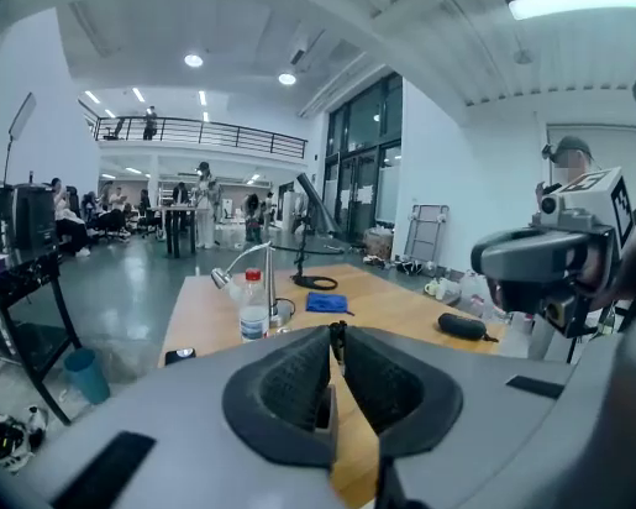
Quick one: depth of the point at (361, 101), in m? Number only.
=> 4.074
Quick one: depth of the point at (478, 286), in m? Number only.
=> 1.972
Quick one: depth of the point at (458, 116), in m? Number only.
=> 1.787
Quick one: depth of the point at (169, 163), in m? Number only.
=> 4.008
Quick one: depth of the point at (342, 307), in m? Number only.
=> 0.692
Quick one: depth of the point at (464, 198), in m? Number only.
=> 2.109
